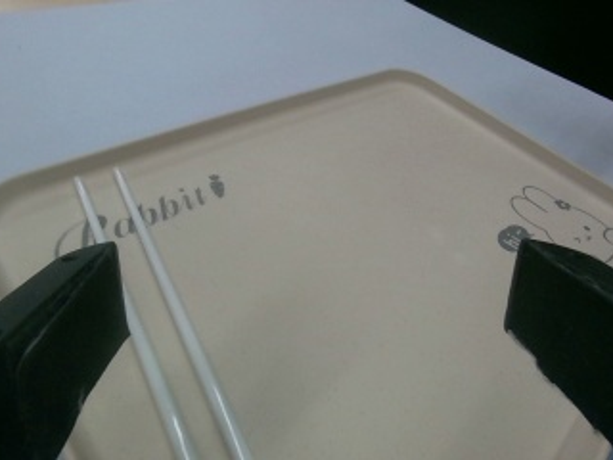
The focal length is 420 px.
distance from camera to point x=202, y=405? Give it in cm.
15.9 centimeters
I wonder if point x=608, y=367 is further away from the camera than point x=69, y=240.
no
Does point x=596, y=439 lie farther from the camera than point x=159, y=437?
yes
